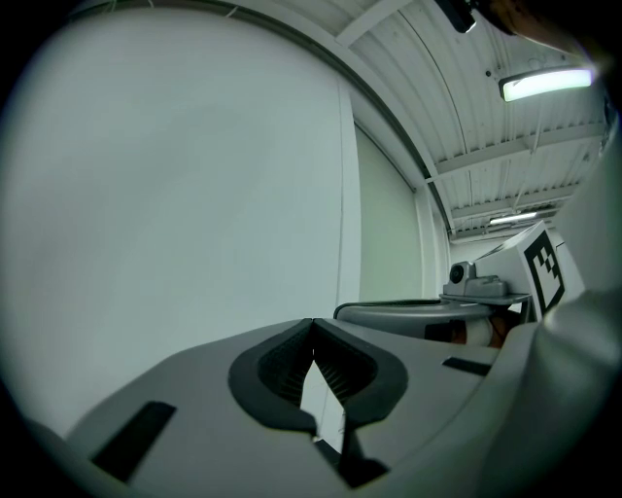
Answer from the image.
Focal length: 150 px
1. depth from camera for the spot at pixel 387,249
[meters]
0.933 meters
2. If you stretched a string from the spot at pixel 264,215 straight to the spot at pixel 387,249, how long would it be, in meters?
0.894 meters
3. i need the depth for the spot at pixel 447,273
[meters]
1.947 meters
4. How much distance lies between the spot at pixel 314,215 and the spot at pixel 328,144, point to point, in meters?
0.293 meters
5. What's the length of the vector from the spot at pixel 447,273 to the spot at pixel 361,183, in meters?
2.439 meters
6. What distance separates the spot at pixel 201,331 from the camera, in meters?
0.188 meters
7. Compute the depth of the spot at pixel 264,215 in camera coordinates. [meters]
0.284 meters
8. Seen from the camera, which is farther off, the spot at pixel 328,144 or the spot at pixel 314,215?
The spot at pixel 328,144
